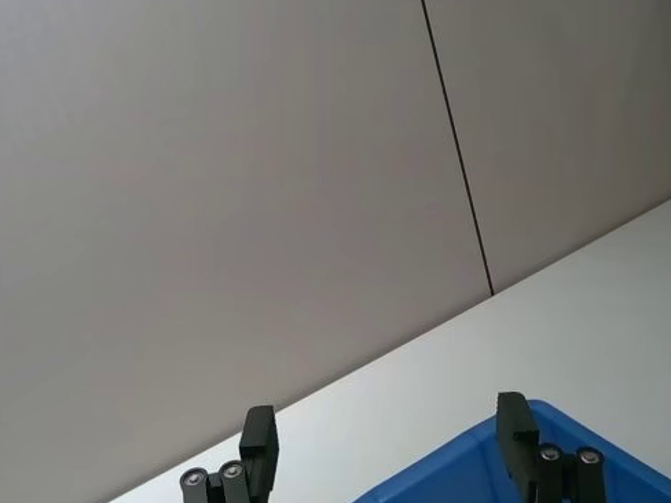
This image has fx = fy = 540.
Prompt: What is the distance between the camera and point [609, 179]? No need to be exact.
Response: 69 centimeters from the camera.

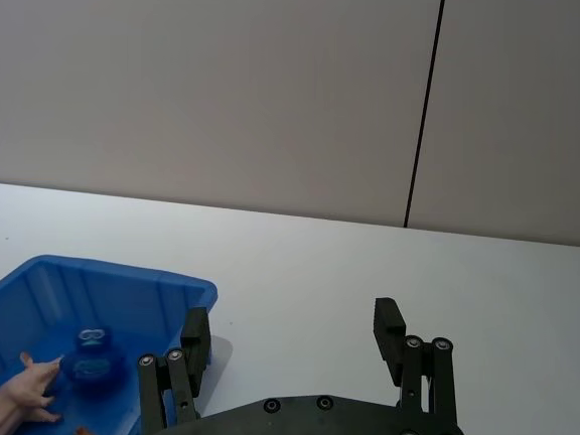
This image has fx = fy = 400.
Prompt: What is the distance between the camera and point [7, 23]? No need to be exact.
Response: 51 centimeters from the camera.

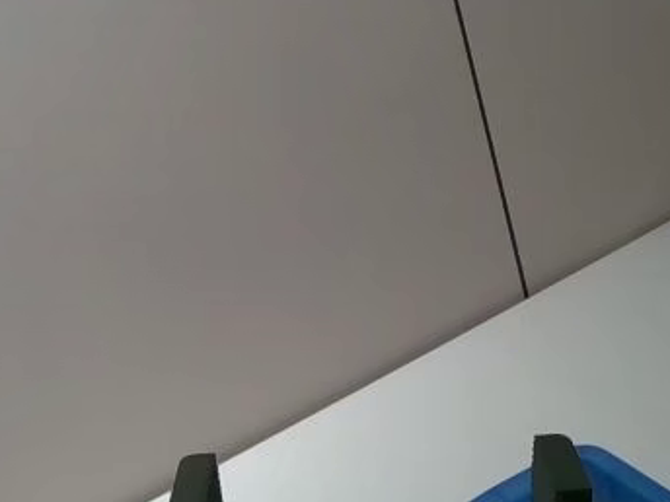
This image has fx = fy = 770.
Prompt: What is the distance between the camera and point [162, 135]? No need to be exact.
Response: 50 centimeters from the camera.

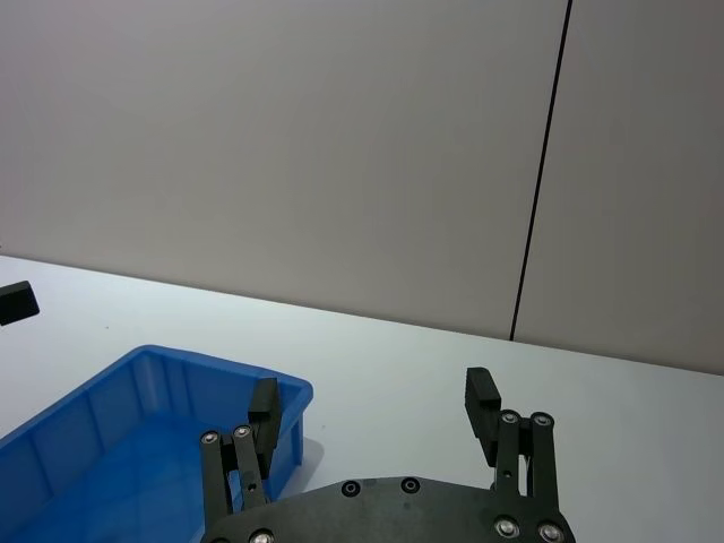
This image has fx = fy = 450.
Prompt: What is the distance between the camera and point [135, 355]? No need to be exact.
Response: 40 centimeters from the camera.

